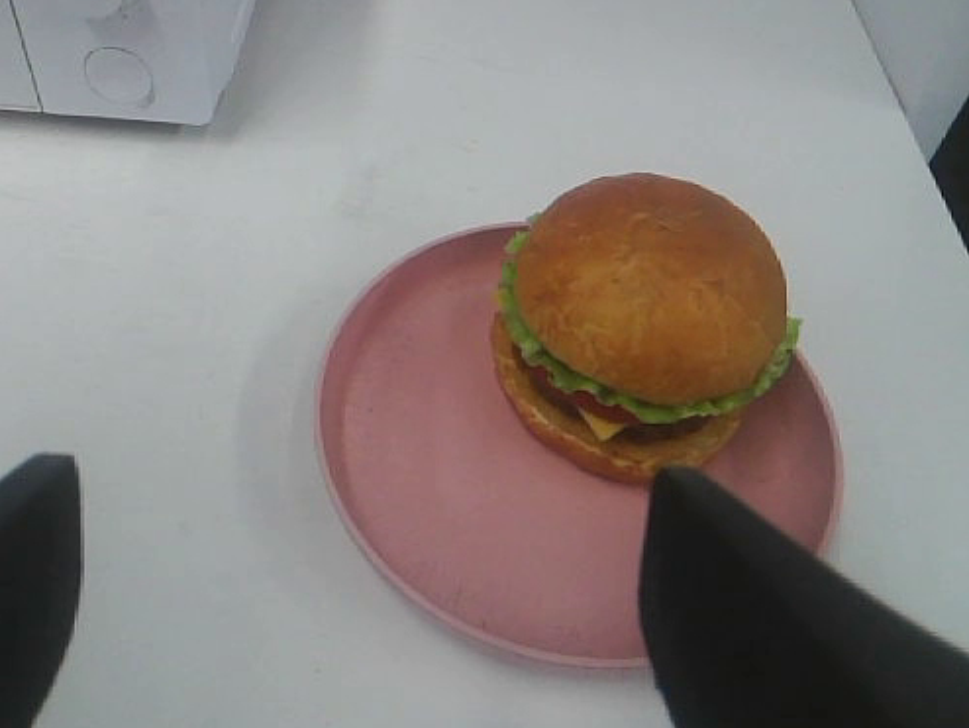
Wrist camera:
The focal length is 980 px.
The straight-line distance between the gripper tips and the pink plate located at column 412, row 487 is 10.7 in.
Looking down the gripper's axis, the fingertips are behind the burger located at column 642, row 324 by 7.8 in.
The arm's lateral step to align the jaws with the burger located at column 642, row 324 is 3.7 in right.
